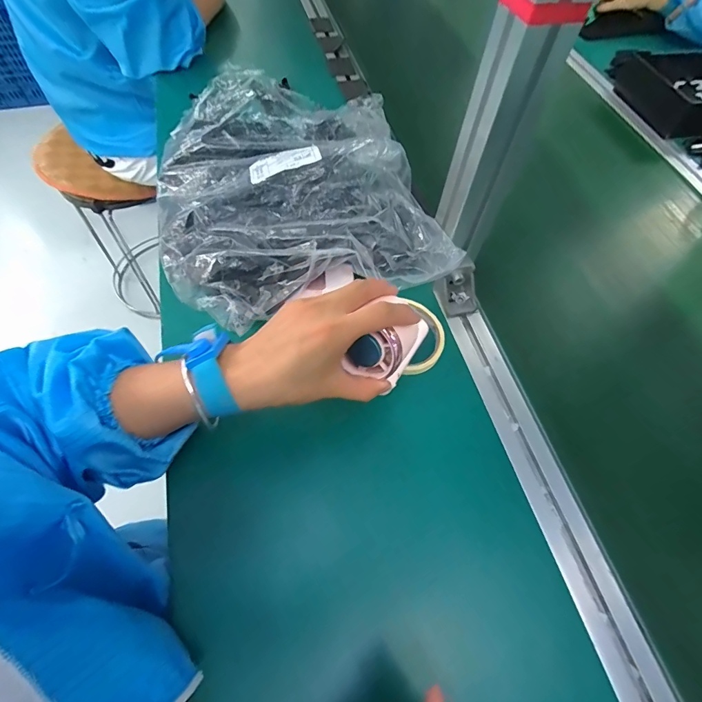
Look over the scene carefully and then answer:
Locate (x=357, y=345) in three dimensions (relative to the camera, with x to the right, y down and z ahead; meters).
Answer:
(0.005, -0.005, 0.306)

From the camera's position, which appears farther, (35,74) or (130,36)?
(35,74)

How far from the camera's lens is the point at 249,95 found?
48.7cm

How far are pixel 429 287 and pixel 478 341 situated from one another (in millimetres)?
86

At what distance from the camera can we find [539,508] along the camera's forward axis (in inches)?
13.74

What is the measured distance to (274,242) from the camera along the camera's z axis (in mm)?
385

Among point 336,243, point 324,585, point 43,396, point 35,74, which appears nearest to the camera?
point 43,396

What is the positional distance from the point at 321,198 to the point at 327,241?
75 mm

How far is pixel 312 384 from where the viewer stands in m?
0.280

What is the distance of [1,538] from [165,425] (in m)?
0.122

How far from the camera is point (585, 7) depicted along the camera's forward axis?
0.781 feet

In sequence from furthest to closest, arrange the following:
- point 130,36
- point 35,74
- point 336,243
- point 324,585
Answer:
point 35,74 > point 130,36 > point 324,585 > point 336,243

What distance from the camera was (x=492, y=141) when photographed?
12.06 inches

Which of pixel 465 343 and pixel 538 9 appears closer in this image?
pixel 538 9

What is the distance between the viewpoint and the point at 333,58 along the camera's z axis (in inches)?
28.25

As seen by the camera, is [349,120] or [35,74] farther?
[35,74]

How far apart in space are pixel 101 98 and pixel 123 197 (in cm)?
21.5

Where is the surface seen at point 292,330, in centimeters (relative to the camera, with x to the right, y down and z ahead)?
(-4.1, -1.4, 27.5)

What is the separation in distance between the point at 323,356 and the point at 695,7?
1107 millimetres

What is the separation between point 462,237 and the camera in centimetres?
38.5

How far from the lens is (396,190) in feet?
1.423

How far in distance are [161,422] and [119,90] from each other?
73.3cm

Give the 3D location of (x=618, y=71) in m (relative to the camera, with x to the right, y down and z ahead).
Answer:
(0.493, -0.515, 0.726)
